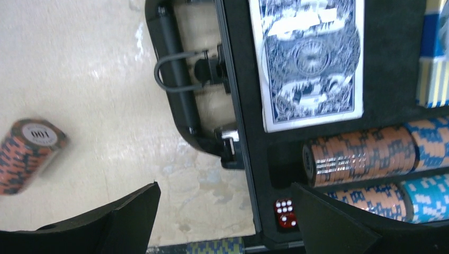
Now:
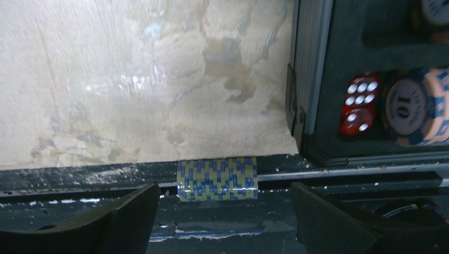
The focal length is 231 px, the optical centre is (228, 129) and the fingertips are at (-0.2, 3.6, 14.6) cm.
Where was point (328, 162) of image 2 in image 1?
[275, 246]
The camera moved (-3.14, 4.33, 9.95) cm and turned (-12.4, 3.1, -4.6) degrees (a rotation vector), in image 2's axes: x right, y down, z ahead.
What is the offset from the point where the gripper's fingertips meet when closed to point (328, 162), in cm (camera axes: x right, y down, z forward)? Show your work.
Same point in image 1: (275, 246)
Lens distortion: small
Corrected for the turn = (275, 246) rotated by (12.4, -3.1, 4.6) degrees = (252, 190)
Shift in x = 252 - 328 = -76 px
Pixels from centre = 252 - 228 = 24 px
Depth = (focal length × move right - pixels from centre × move ahead) / shift = (231 × (-3.14) - 24 × 9.95) / (-76) = (-725.34 - 238.8) / (-76) = -964.14 / (-76) = 12.7 cm
Right of the camera = (x - centre x) × depth / focal length = (328 - 228) × 12.7 / 231 = 5.5 cm
Down from the camera = (y - centre y) × depth / focal length = (162 - 129) × 12.7 / 231 = 1.8 cm
Offset = (right, down, depth) - fingertips = (5.5, 1.8, 12.7) - (-0.2, 3.6, 14.6) = (5.7, -1.8, -1.9) cm
Between the fingers? no
